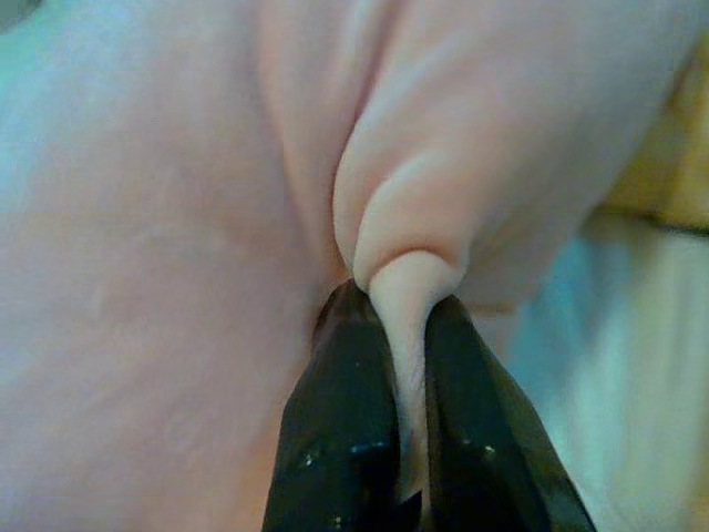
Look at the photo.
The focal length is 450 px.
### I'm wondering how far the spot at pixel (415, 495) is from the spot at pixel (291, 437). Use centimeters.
2.2

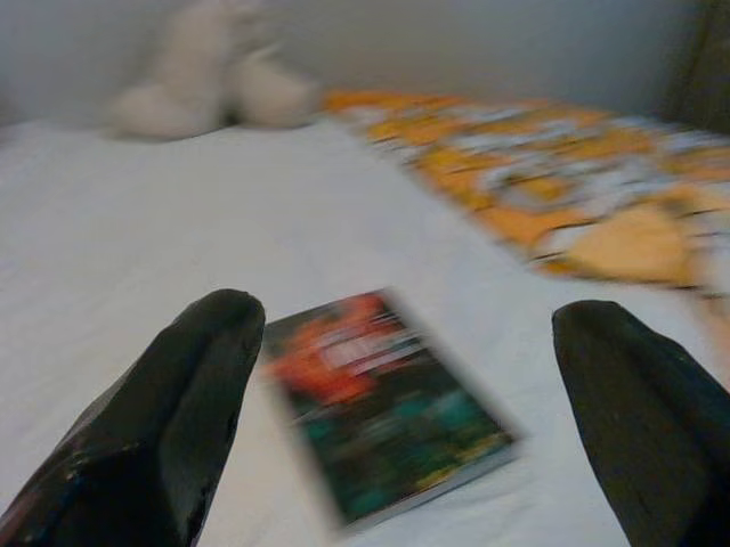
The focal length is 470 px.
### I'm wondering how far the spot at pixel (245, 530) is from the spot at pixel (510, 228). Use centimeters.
49.2

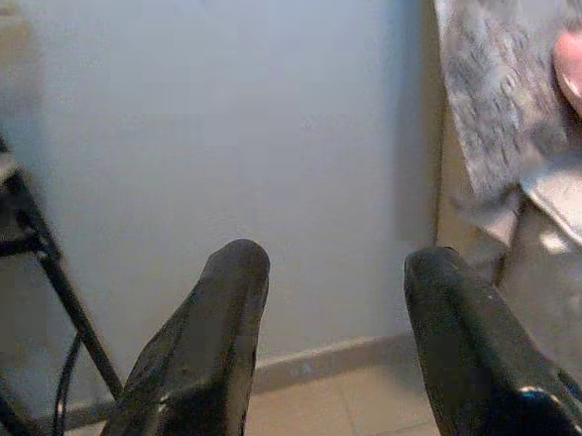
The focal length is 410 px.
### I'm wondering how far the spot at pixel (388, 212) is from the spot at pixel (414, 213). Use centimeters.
5.8

